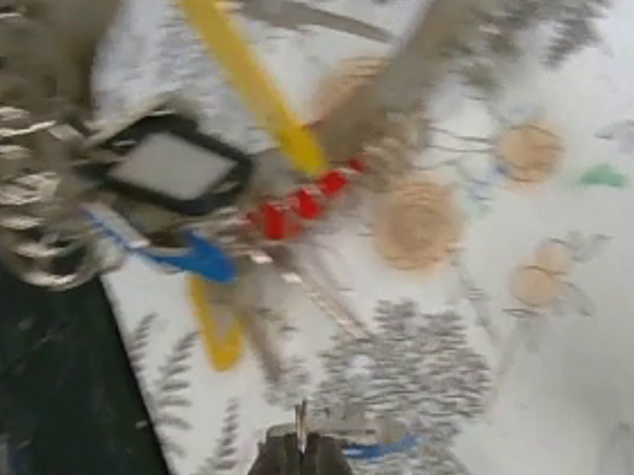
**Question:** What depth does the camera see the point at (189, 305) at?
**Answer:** 31.2 cm

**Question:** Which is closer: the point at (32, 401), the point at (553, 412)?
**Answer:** The point at (553, 412)

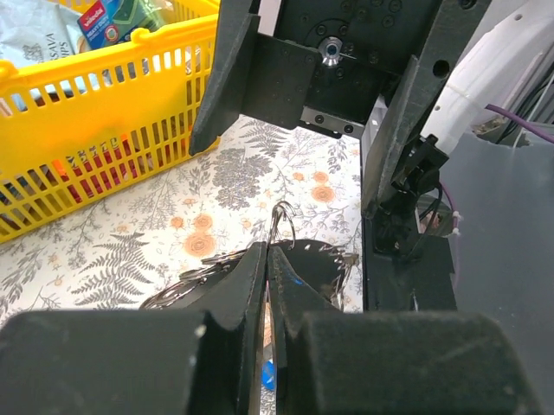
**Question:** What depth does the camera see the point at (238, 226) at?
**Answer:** 51.8 cm

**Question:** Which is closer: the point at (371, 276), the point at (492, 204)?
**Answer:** The point at (371, 276)

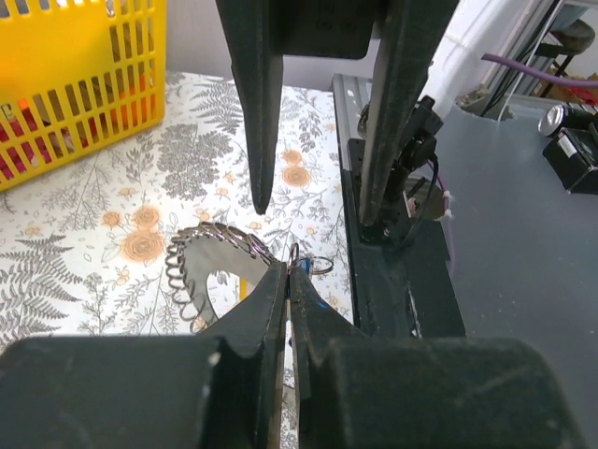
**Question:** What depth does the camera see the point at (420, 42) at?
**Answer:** 10.8 cm

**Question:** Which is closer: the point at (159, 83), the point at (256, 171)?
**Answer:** The point at (256, 171)

